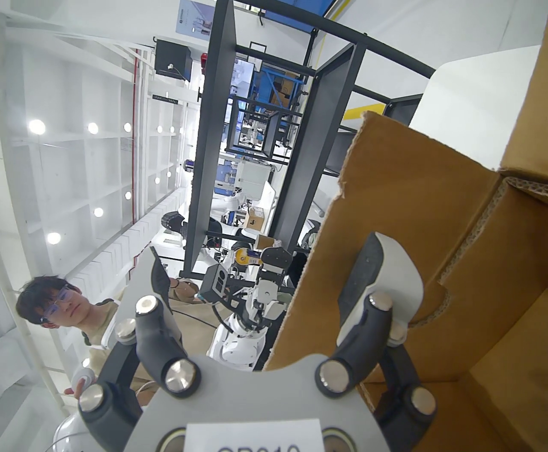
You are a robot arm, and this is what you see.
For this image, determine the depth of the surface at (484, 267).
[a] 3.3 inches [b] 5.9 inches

[b]

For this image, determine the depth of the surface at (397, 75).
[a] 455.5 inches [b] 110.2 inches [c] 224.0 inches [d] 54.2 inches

[d]

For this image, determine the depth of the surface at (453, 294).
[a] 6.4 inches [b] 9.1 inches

[a]

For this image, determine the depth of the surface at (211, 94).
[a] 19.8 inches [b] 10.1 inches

[a]

